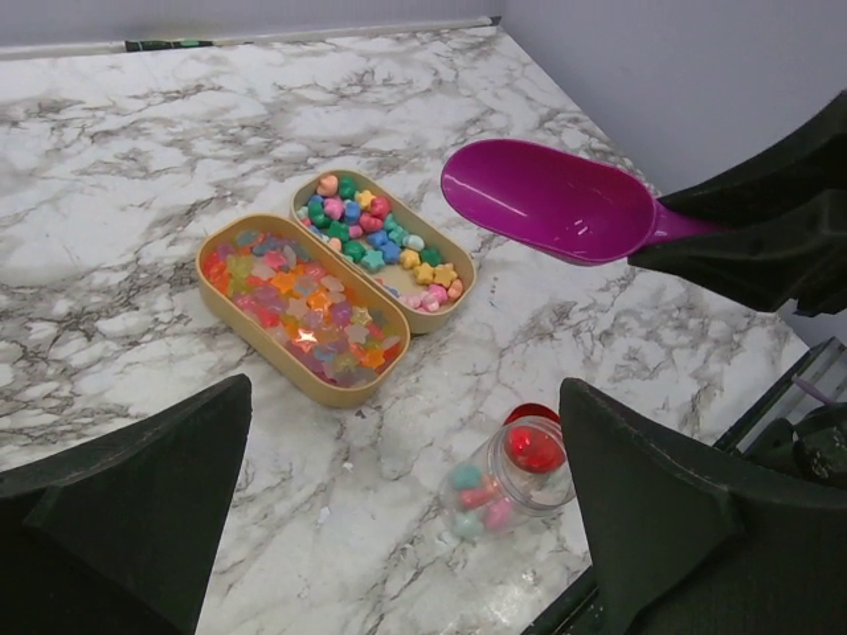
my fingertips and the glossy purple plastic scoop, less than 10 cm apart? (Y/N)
N
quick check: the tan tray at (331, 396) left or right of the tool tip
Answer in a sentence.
Compared with the jaws, the tan tray at (331, 396) is off to the left.
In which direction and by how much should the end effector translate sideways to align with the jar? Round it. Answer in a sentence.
The sideways correction needed to align the end effector with the jar is 4 cm right.
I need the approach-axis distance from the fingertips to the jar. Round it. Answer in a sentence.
Only counting the approach direction, the jar is forward of the fingertip plane by 7 cm.
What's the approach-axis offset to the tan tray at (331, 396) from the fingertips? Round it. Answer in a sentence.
The tan tray at (331, 396) lies ahead of the gripper tips, along the gripper axis, by 14 cm.
